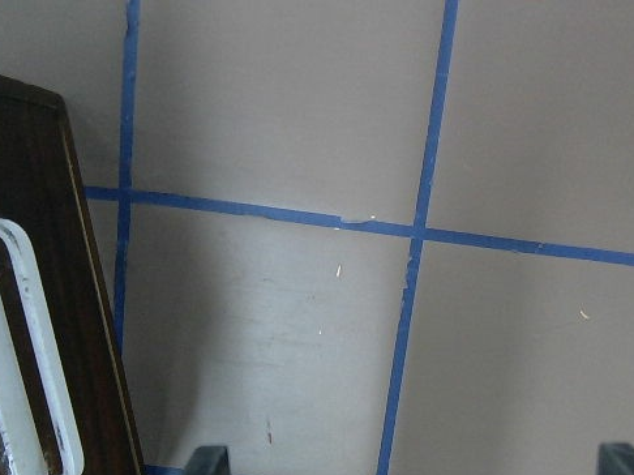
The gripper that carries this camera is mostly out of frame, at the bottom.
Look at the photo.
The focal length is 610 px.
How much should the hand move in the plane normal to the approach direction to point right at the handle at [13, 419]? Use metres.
left: 0.221, down: 0.064
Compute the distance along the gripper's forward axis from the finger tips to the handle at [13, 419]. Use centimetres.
18.1
